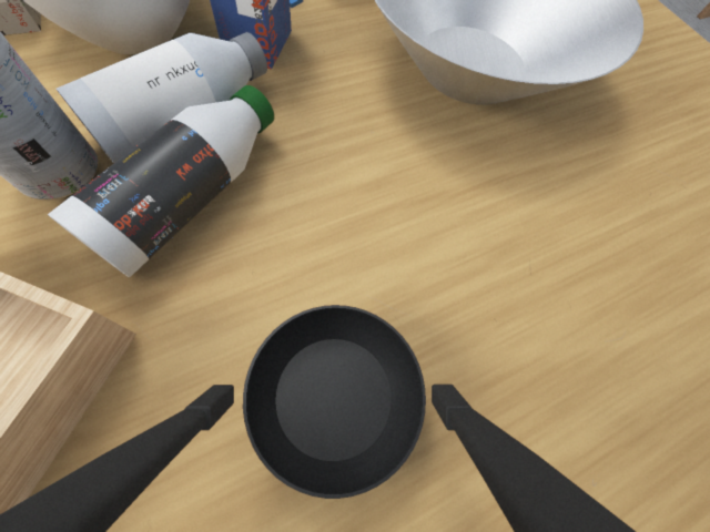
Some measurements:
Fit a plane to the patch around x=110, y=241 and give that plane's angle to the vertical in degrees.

42°

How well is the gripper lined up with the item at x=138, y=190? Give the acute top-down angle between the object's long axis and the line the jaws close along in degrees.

56°

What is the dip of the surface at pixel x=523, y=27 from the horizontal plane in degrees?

49°

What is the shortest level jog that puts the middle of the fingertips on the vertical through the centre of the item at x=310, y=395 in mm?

5 mm

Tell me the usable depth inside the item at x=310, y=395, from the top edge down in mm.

26 mm

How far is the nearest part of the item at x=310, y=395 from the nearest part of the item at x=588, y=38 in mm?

169 mm

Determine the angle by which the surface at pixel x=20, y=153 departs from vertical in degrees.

0°

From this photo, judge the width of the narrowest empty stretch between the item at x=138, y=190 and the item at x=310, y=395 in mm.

91 mm

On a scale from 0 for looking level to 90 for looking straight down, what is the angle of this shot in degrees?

65°

